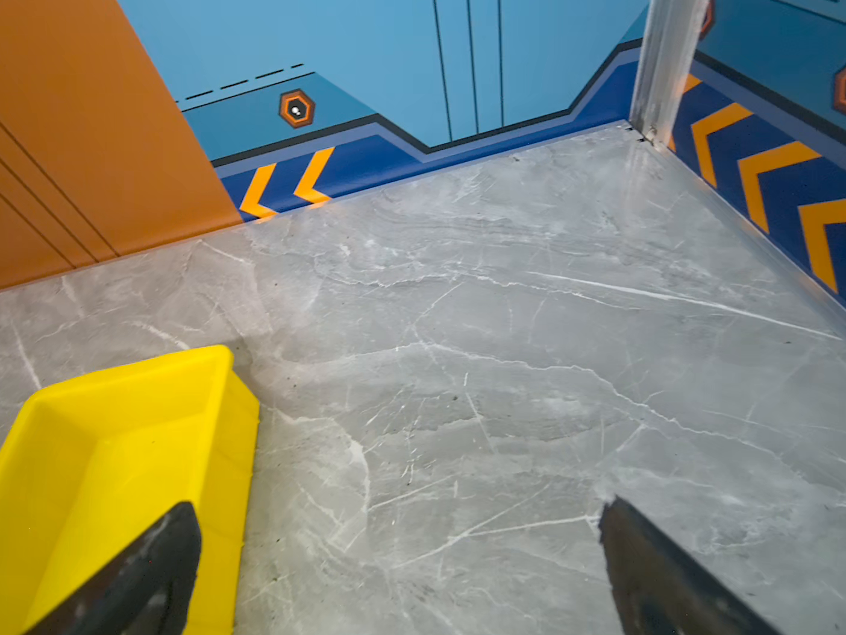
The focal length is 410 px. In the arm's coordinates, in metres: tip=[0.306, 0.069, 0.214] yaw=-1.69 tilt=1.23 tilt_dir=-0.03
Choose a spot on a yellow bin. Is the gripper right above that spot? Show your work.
Yellow bin: at (138, 438)
Where the gripper would land: (475, 626)
Error right in the picture ≈ -0.288 m
Error up in the picture ≈ 0.134 m
Picture right, in the arm's axes = (cos(yaw), sin(yaw)) = (cos(-1.69), sin(-1.69)) = (-0.119, -0.993)
Picture up, in the arm's axes = (-sin(yaw), cos(yaw)) = (0.993, -0.119)
Move = error right × picture right + error up × picture up = -0.288 × (-0.119, -0.993) + 0.134 × (0.993, -0.119) = (0.167, 0.270) m
Goal = tip + move = (0.306, 0.069) + (0.167, 0.270) = (0.473, 0.339) m
Length of the move = √(0.167² + 0.270²) = 0.317 m
Lined up (within 0.02 m)? 0.317 ≥ 0.02, so no
